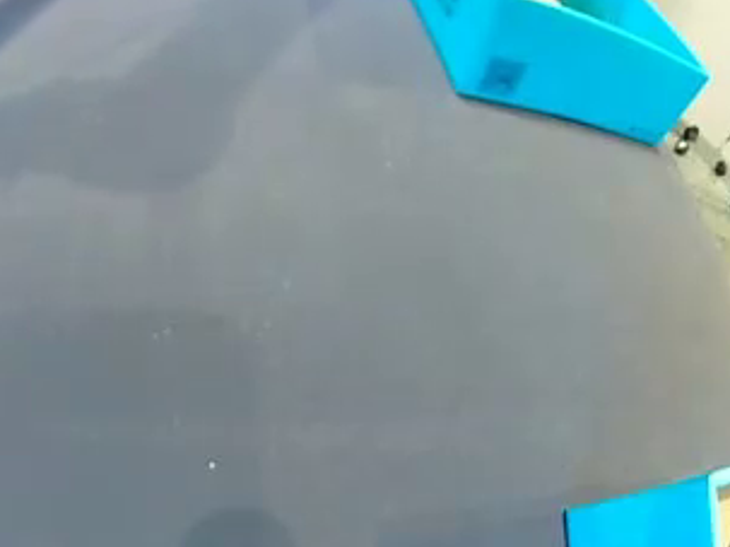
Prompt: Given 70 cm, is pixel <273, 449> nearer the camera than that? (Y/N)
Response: Y

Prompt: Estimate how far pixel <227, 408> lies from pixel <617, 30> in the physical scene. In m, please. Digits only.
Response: 0.518

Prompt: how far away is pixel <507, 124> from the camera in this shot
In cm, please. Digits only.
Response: 51.6

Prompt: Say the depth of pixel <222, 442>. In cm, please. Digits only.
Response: 29.1

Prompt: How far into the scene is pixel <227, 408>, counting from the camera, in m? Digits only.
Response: 0.303

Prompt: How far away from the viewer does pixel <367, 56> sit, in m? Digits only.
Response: 0.525

